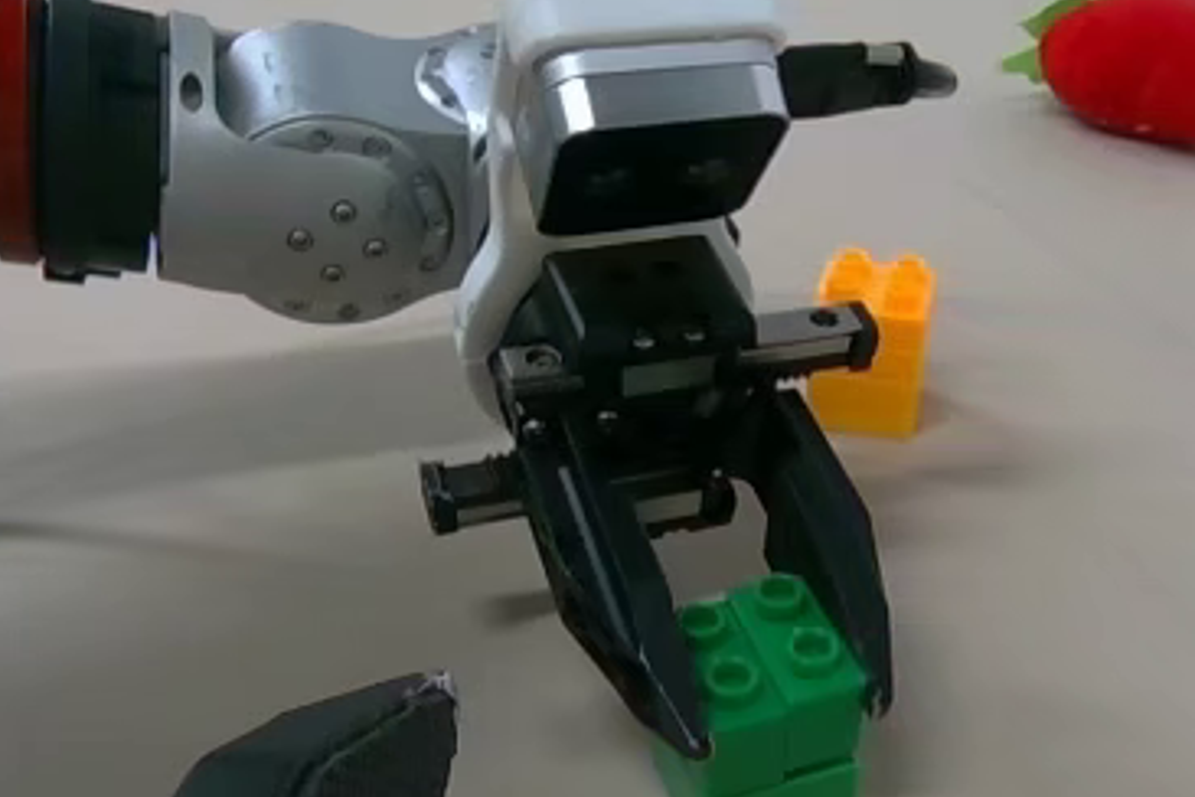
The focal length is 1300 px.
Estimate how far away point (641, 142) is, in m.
0.226
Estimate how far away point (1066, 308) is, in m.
0.422
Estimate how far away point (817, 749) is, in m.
0.228
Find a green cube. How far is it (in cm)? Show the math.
Pixel: (804, 654)
Edge pixels: (777, 577), (838, 759)
Size in the image = √((838 − 777)² + (759 − 577)²) = 192 px
Real size ≈ 3.6 cm
Distance = focal length × real size / size in the image = 1300 × 3.6 / 192 = 24.4 cm
